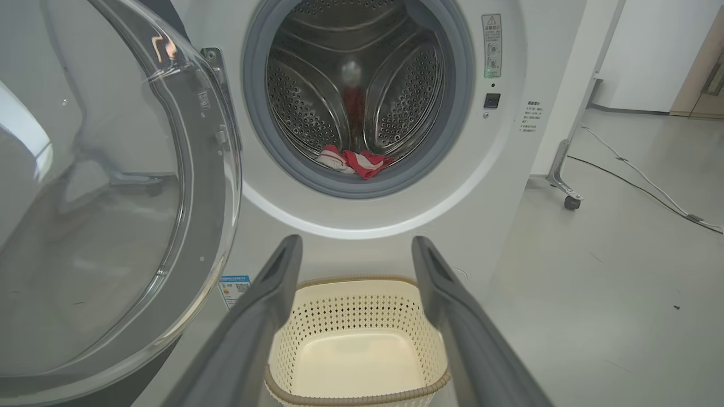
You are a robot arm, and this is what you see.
how far away is point <182, 143> from the camera in this shot
I need it in millimetres. Answer in JSON. -> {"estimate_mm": 257}
So how far away from us is point <394, 58> in this picture? I need it in millimetres. Answer in JSON. -> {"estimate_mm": 590}
Checking: how far is point <297, 54> from my camera right now? I need it in millimetres. Answer in JSON. -> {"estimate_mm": 614}
Farther one, point <586, 298> or point <402, 308>? Answer in JSON. -> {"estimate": "point <586, 298>"}
Need to know how much deeper point <431, 358> is than point <189, 146>. I need it in millimetres. Answer in JSON. -> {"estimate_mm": 180}
Roughly how far is point <394, 58> from point <586, 298> in the actual scene? I need it in millimetres. Answer in JSON. -> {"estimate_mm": 722}
